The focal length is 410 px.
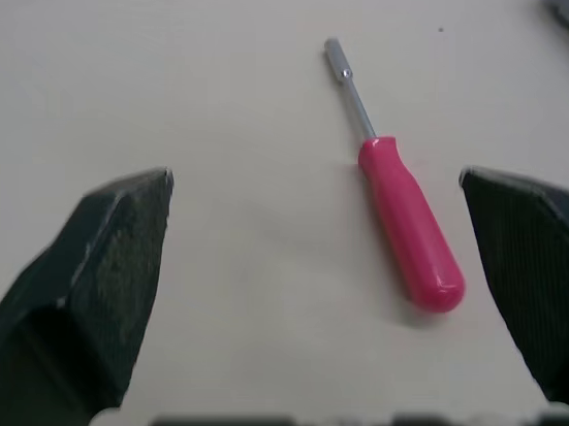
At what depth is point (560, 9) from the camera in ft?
0.926

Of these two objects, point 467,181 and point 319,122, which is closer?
point 467,181

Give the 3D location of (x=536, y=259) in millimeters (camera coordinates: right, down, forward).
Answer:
(43, 8, 67)

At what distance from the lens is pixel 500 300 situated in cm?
7.8

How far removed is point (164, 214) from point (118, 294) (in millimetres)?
30

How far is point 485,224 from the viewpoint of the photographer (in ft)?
0.277

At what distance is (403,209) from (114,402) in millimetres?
145

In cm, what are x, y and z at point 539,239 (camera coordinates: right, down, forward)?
(4.3, 0.5, 6.7)

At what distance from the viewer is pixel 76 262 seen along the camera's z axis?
0.189 ft

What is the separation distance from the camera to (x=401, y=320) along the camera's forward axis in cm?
16.7

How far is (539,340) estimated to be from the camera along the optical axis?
0.067 metres

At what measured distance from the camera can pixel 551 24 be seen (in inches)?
11.33

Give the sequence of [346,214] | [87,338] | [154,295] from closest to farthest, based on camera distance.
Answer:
[87,338], [154,295], [346,214]

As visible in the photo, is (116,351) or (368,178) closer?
(116,351)

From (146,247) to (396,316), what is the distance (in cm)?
12.1

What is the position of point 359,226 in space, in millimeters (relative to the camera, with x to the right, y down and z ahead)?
(36, 6, 196)

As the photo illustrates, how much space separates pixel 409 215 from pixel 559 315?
0.119 m

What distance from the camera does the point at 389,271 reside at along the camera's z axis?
181 mm

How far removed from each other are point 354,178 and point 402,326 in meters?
0.082

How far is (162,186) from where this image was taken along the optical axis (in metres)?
0.091

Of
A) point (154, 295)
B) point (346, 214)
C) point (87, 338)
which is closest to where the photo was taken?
point (87, 338)

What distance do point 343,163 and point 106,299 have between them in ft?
0.570

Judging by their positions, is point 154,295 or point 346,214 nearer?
point 154,295
